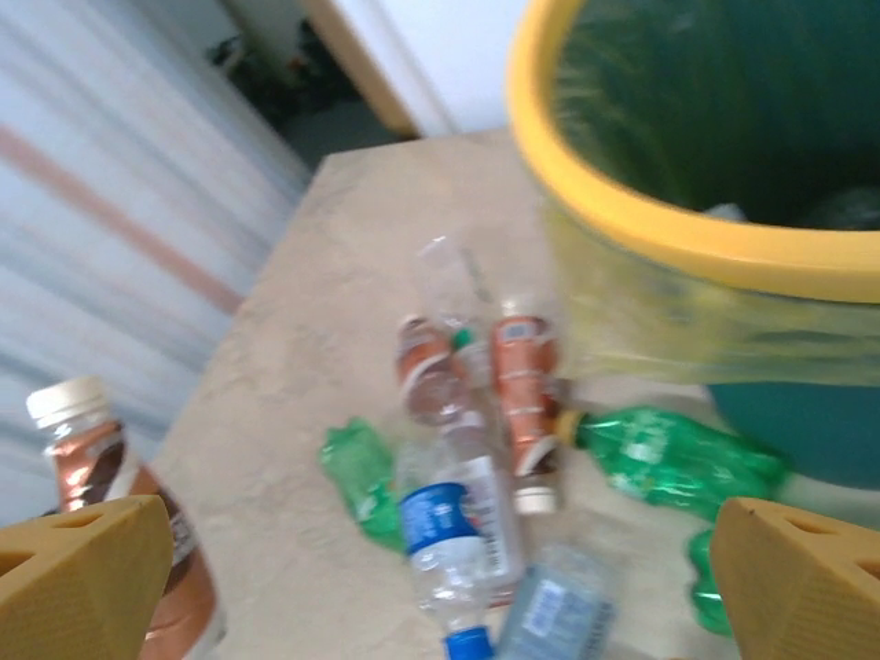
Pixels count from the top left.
- I'm trying to figure out where the bottle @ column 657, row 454 is compared to the tips of the gripper fingers. Can you give me x, y, z in inches? The axes follow the camera: x right, y down, z forward.
= [6.1, 2.2, 11.3]
